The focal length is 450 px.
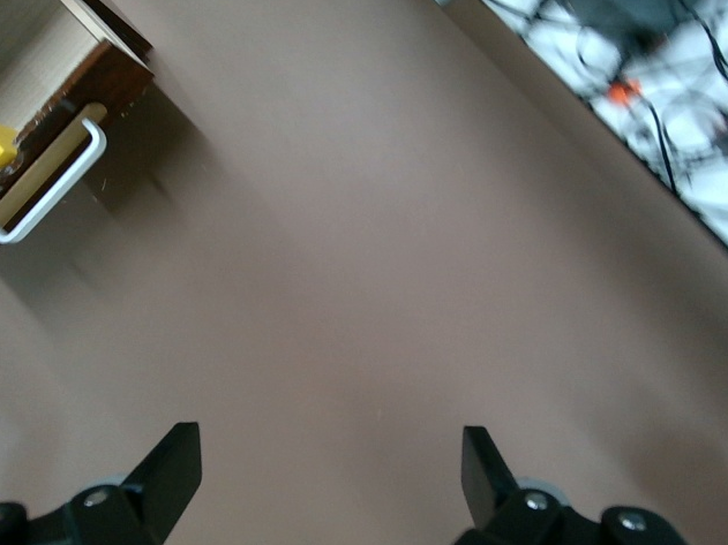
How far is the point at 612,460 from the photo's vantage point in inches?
21.45

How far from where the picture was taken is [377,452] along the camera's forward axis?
1.902 feet

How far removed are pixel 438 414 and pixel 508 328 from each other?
140mm

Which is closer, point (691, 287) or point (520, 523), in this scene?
point (520, 523)

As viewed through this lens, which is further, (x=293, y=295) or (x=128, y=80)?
(x=293, y=295)

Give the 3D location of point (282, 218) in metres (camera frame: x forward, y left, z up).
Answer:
(0.595, 0.109, 0.072)

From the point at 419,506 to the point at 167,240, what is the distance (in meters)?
0.489

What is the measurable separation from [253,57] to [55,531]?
61.5 centimetres

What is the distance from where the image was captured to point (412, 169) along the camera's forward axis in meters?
0.574

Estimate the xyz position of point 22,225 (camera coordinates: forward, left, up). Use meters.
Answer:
(0.483, 0.372, 0.052)

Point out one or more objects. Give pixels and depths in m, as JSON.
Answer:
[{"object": "handle", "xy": [58, 191], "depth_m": 0.485}, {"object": "block", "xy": [2, 144], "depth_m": 0.459}]

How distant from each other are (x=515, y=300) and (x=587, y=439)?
0.639 ft

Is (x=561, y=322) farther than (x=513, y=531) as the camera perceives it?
Yes

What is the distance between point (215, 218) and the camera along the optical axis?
1.988 ft

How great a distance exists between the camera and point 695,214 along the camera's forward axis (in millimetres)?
533

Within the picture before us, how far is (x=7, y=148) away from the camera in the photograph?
0.459m

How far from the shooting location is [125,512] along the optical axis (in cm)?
10.3

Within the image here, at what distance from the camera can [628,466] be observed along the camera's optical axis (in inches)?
21.35
